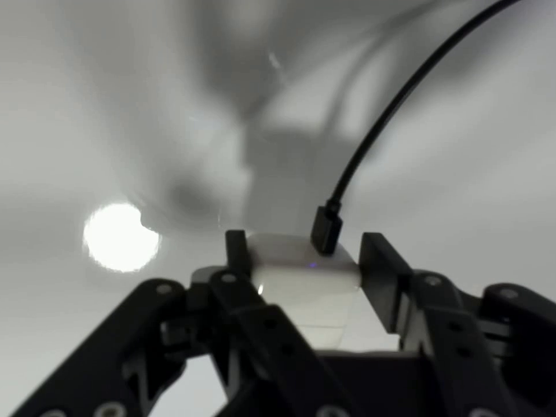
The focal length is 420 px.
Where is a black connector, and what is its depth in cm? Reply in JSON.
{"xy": [327, 222], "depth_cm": 16.7}
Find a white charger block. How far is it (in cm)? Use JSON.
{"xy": [304, 281], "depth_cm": 15.7}
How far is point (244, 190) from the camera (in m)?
0.207
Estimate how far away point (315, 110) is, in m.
0.191
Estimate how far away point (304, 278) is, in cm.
15.7
